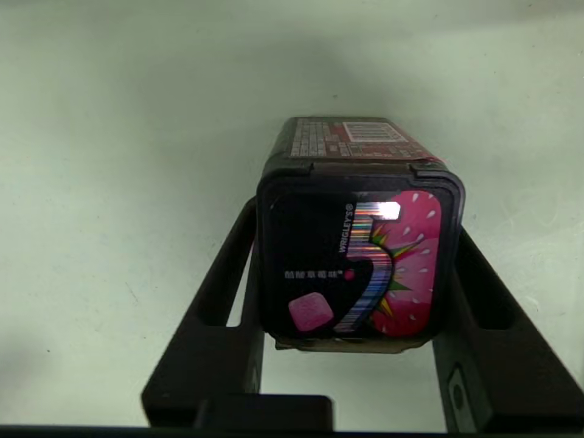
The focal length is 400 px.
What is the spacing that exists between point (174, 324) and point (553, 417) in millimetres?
179

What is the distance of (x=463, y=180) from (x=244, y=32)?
0.099 metres

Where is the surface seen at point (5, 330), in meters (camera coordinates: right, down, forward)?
(-0.168, 0.066, 0.236)

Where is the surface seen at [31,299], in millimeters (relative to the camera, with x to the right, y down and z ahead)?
(-144, 45, 222)

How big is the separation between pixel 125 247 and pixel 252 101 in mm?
98

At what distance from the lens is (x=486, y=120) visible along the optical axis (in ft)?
0.459

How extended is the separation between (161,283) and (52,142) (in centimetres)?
8.2

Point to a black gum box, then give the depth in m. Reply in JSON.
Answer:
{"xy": [352, 268], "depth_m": 0.092}

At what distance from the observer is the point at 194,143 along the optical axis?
0.167 m

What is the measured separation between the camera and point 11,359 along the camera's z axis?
0.246m

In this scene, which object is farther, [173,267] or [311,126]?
[173,267]

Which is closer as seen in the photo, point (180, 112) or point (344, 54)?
point (344, 54)

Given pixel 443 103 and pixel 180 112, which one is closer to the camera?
pixel 443 103

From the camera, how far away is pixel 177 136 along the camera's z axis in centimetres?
16.7

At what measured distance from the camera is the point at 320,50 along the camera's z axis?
143 millimetres

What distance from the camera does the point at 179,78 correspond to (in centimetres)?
15.7

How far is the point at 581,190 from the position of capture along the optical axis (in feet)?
0.465

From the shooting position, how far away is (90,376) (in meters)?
0.237
